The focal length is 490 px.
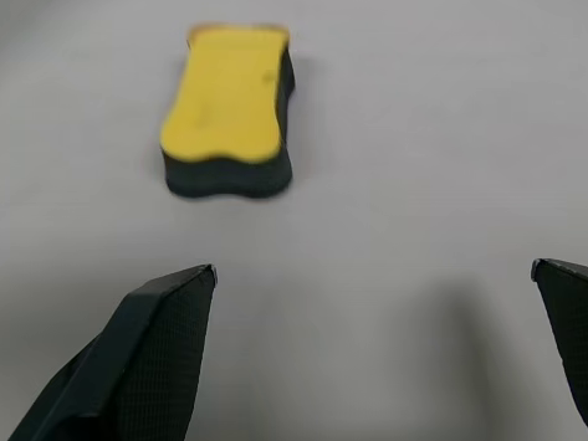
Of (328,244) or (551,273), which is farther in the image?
(328,244)

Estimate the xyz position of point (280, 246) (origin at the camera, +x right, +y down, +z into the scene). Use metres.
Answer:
(-0.004, 0.007, 0.140)

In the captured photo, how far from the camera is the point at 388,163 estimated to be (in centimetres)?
16.1

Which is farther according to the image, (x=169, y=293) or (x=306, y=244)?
(x=306, y=244)

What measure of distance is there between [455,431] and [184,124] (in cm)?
11.3

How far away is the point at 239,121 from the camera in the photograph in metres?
0.15

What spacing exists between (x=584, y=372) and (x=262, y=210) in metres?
0.10

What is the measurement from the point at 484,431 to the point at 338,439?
3.3 cm

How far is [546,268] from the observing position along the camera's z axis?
0.10m

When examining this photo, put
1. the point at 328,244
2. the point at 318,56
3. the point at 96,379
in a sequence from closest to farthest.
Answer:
the point at 96,379
the point at 328,244
the point at 318,56

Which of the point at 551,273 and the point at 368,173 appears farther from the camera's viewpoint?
the point at 368,173

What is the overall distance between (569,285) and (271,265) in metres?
0.07

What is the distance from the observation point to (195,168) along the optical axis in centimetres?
14.8

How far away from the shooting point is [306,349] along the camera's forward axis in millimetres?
118

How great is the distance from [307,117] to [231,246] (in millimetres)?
61

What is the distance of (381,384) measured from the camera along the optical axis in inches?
4.43

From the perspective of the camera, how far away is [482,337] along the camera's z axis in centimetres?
12.0

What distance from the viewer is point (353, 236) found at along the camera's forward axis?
0.464ft

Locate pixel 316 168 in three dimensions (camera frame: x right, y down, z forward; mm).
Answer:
(7, -17, 160)

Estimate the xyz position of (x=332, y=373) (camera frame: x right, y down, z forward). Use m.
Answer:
(0.009, 0.036, 0.114)

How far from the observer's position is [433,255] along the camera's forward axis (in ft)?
0.45

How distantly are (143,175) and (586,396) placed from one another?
13.3 cm

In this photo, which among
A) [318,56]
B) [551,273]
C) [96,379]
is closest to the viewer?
[96,379]
